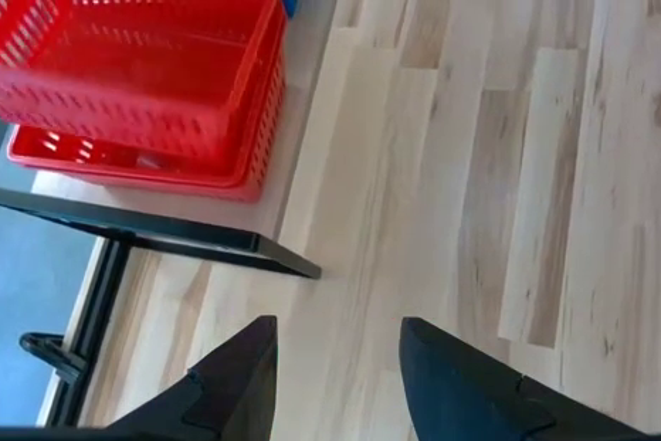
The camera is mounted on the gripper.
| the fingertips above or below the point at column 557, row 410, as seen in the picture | above |
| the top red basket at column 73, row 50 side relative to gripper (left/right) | left |
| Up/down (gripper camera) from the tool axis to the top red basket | up |
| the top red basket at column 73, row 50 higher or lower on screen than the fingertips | higher |
